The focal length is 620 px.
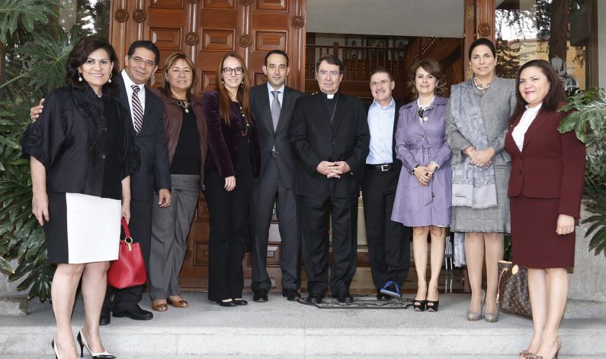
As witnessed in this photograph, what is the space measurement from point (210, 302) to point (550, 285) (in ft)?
7.45

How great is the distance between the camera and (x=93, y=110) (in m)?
3.08

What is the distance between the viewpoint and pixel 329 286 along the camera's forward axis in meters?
4.80

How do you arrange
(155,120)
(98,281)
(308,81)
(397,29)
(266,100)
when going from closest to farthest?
(98,281) → (155,120) → (266,100) → (397,29) → (308,81)

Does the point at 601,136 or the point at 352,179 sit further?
the point at 352,179

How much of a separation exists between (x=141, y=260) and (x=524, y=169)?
208 centimetres

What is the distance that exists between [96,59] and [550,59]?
148 inches

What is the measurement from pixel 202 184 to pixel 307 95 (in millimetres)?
987

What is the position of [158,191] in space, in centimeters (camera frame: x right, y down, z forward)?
(-92, 8, 396)

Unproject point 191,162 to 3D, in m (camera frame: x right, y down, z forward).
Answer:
(-0.74, -0.11, 4.16)

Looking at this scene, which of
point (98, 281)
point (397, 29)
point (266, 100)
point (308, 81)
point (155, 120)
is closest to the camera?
point (98, 281)

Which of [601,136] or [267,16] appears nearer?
[601,136]

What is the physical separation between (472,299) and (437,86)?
142cm

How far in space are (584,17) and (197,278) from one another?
3940 millimetres

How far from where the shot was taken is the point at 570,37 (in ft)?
17.2

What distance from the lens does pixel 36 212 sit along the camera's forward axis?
2.94 m

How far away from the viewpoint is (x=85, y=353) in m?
3.43

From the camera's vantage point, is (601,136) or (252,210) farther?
(252,210)

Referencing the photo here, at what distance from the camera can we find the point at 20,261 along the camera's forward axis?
3.76 metres

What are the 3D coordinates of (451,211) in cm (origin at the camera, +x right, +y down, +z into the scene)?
(96, 21, 402)

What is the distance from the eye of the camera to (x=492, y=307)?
383 cm

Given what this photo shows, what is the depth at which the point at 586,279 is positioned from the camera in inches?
167

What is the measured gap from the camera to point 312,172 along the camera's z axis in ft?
14.2
